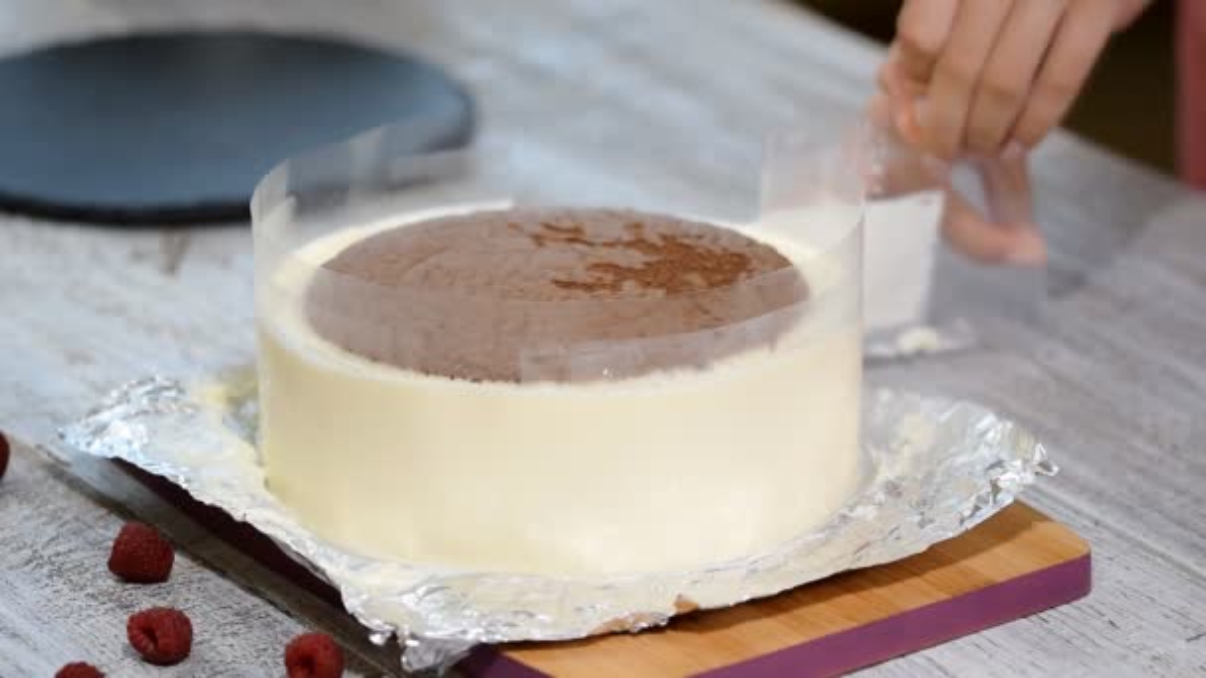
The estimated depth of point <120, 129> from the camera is 141 centimetres.
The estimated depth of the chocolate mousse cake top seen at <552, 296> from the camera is 99 centimetres.
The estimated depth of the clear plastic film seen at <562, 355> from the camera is 97 centimetres.
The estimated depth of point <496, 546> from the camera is 98 centimetres.
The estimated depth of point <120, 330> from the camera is 122 centimetres.
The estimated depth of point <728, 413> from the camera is 98 centimetres.
